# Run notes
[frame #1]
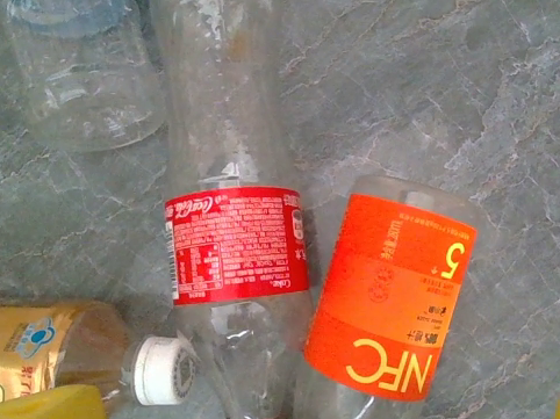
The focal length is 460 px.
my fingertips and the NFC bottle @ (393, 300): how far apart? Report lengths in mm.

88 millimeters.

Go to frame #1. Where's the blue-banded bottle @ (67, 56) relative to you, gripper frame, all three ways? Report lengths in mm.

Left by 115 millimeters; up by 58 millimeters; forward by 144 millimeters.

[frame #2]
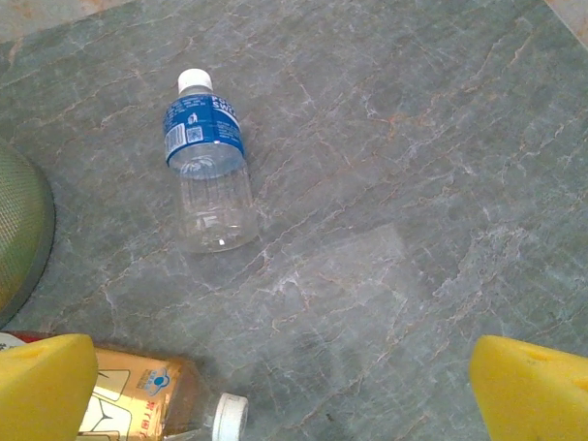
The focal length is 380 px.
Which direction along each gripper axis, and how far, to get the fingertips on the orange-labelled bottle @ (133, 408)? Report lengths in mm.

Left by 90 millimeters; down by 134 millimeters; forward by 83 millimeters.

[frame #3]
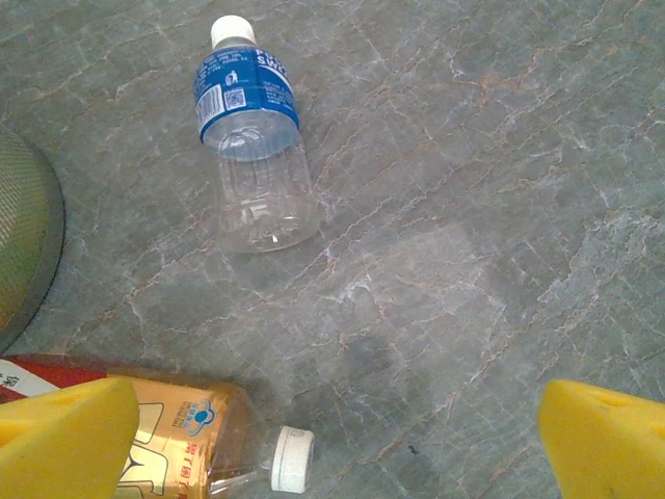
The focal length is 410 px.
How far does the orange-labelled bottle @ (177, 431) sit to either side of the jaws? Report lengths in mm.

Left by 77 millimeters.

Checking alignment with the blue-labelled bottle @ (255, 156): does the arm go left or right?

Left.

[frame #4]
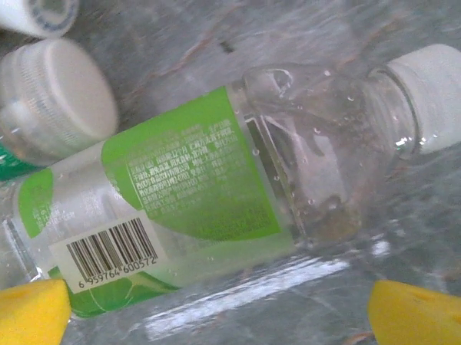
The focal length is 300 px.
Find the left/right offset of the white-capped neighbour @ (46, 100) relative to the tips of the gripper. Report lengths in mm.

Left by 58 millimeters.

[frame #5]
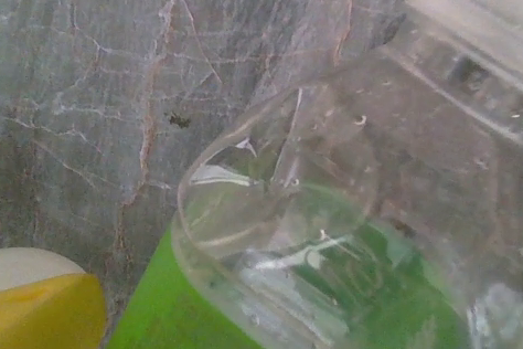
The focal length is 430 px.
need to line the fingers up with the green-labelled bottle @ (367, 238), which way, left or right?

Right.

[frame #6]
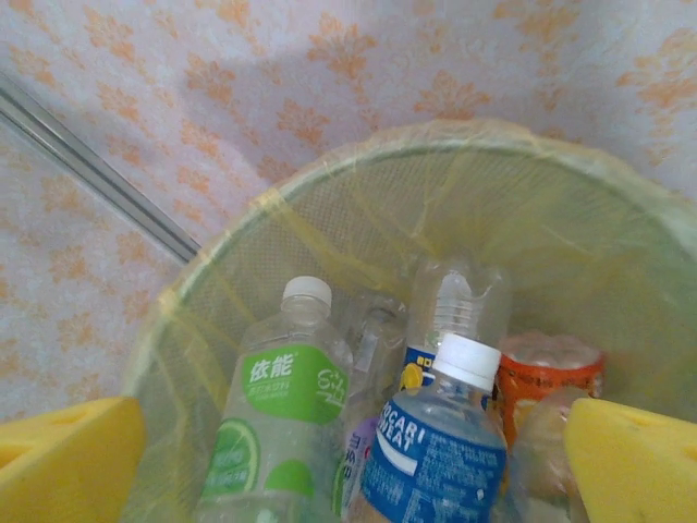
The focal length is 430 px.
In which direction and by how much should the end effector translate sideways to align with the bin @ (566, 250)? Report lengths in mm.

Right by 105 millimeters.

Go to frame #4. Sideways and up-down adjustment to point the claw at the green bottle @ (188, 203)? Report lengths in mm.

Left by 9 millimeters; up by 29 millimeters.

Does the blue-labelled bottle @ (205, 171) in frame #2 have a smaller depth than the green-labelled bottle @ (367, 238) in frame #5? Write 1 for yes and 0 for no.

0

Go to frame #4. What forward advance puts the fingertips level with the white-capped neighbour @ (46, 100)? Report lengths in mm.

32 millimeters.

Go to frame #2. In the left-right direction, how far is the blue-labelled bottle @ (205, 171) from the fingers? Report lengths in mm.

Left by 57 millimeters.

